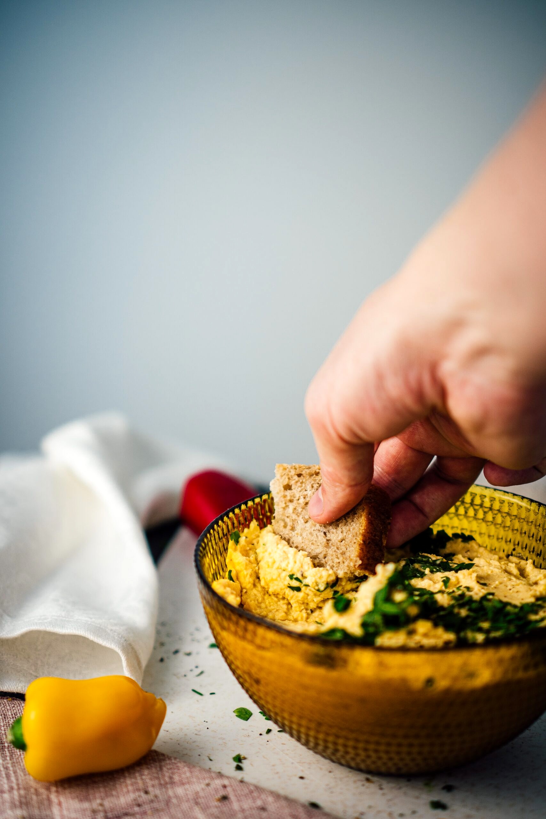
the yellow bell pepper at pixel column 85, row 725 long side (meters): 0.058
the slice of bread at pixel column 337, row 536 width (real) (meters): 0.055
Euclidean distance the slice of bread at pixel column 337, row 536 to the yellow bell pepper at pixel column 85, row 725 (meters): 0.122
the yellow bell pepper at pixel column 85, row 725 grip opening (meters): 0.034
